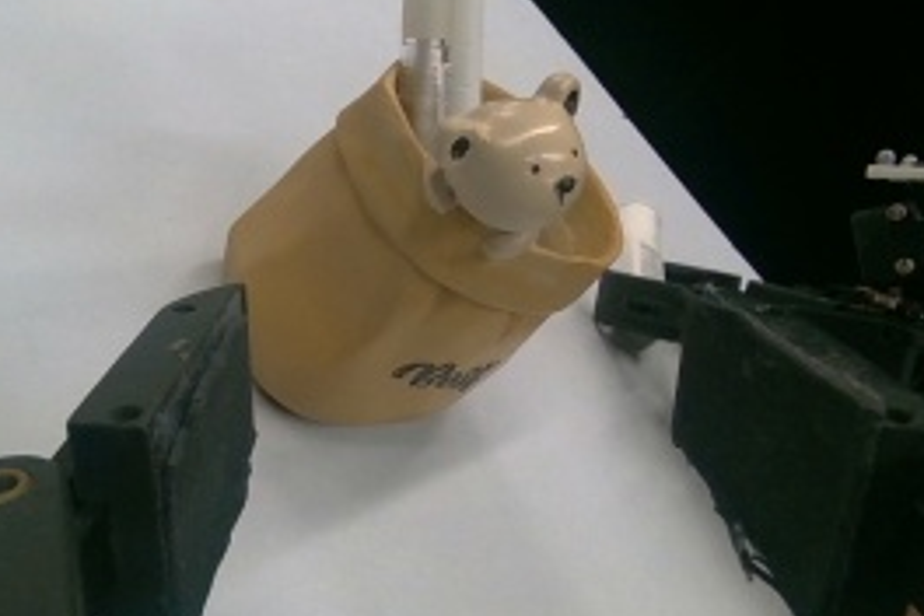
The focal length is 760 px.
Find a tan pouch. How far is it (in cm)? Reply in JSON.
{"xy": [390, 316], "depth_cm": 17.4}
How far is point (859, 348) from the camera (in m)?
0.27
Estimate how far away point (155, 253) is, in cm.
21.0
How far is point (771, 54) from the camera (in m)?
1.01
